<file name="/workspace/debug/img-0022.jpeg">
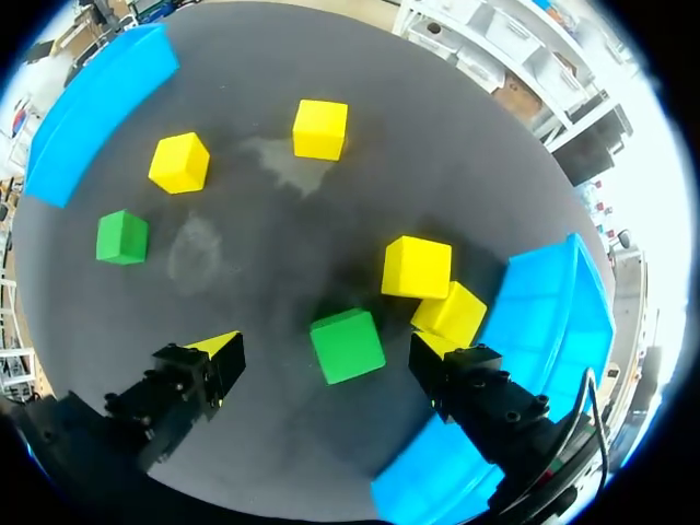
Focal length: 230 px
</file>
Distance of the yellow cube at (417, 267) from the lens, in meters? 0.108 m
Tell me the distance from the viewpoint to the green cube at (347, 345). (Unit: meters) 0.099 m
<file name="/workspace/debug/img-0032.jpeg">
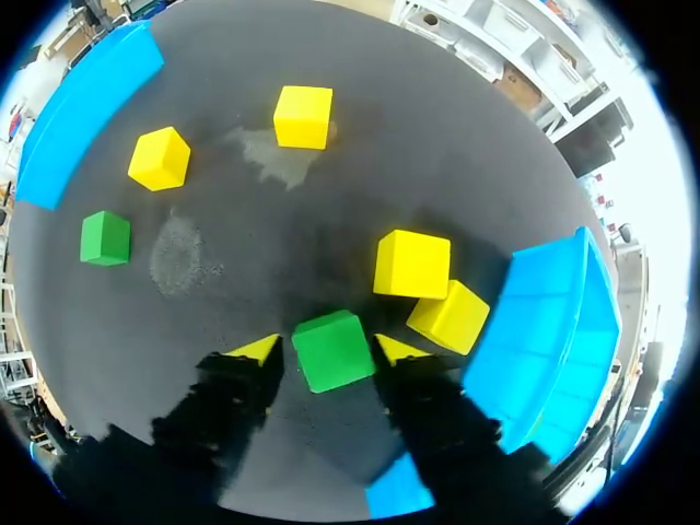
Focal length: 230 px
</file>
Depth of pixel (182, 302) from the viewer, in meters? 0.114 m
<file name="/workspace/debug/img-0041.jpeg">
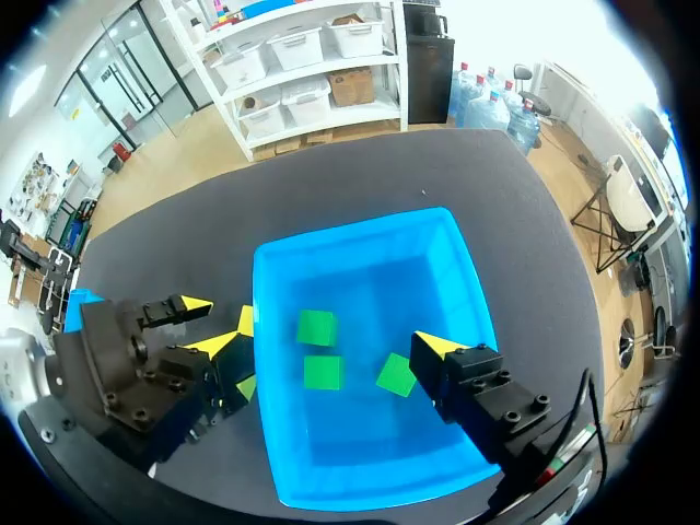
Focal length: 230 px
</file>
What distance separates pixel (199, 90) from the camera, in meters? 2.108 m
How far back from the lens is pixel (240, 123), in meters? 1.311 m
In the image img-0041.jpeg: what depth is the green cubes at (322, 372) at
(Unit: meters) 0.170 m
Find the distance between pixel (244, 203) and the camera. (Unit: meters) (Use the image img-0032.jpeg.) 0.125 m
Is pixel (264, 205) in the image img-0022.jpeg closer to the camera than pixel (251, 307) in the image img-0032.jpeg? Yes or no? No
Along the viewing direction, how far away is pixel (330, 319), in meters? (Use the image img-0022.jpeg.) 0.113 m
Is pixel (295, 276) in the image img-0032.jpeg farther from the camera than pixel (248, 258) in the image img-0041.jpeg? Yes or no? No
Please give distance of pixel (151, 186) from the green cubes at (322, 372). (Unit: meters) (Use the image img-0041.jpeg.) 2.702 m
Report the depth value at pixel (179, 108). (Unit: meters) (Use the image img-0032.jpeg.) 0.130 m
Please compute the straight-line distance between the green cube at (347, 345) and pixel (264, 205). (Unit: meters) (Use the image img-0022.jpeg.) 0.096 m
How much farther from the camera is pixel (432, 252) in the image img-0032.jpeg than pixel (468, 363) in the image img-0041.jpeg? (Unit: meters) 0.033 m
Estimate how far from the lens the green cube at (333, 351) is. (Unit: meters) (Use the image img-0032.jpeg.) 0.088 m
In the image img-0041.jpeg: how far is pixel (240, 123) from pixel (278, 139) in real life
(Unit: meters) 0.325 m
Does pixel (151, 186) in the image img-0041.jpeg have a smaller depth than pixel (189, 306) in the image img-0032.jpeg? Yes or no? No
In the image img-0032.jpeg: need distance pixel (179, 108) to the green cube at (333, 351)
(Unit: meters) 0.211 m
